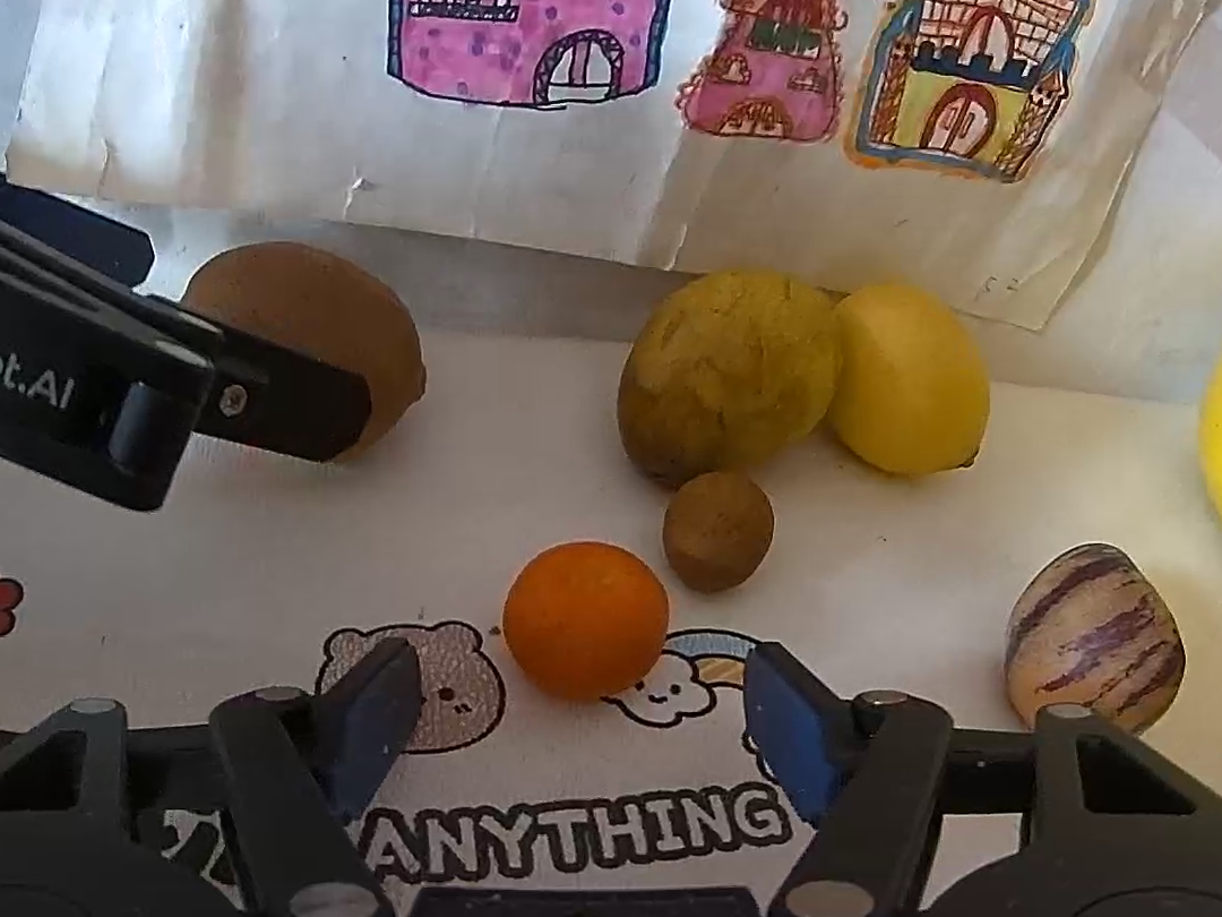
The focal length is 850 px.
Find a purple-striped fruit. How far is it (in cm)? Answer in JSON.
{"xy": [1092, 634], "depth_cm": 16.5}
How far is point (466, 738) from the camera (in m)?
0.159
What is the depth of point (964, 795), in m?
0.083
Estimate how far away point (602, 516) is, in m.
0.214
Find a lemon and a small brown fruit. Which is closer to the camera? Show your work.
Lemon: pixel (910, 409), depth ≈ 23.1 cm
Small brown fruit: pixel (721, 522), depth ≈ 19.4 cm
Compare the depths: 19.4 < 23.1
Closer: small brown fruit
